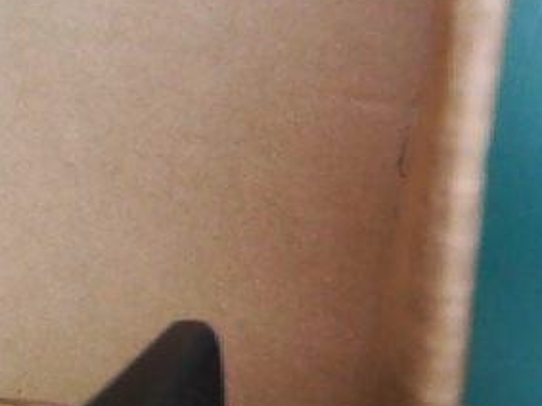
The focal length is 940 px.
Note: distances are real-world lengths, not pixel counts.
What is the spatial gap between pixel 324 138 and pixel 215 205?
0.082 ft

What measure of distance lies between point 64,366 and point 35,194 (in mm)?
35

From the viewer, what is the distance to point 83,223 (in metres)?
0.191

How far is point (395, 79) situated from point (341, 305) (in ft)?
0.146

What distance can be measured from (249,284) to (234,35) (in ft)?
0.157

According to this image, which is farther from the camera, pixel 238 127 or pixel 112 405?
pixel 238 127

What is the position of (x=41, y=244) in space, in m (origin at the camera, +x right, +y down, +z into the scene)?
(-0.044, 0.008, 0.194)

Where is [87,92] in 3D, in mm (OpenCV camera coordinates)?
(-34, -21, 185)

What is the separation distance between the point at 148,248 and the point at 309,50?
0.050 metres

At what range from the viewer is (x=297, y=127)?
0.176m

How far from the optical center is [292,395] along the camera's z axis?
0.188 metres

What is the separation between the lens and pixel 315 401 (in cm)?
18.7

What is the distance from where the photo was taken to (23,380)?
20.1 cm

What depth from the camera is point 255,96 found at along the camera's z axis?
0.581ft

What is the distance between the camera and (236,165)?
18.1 centimetres

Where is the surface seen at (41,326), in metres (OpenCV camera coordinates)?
(-0.045, 0.024, 0.198)

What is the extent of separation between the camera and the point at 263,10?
0.568 feet

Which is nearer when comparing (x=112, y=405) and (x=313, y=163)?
(x=112, y=405)

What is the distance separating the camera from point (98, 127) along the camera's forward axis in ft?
0.610

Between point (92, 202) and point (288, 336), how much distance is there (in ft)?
0.150

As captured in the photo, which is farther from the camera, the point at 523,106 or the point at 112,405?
the point at 523,106
